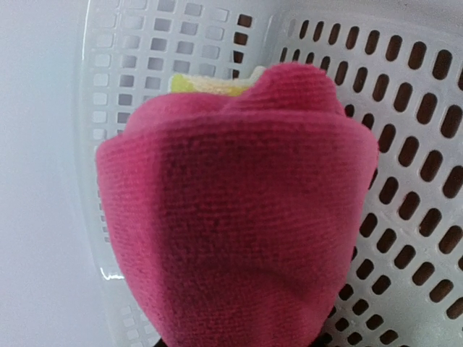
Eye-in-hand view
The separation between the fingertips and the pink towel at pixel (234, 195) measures 63 mm.
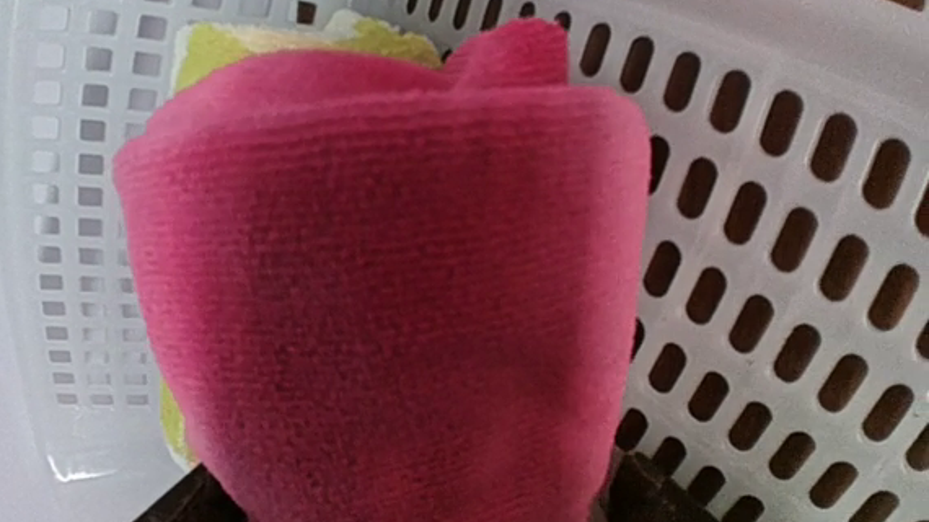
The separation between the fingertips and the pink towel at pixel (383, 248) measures 57 mm.
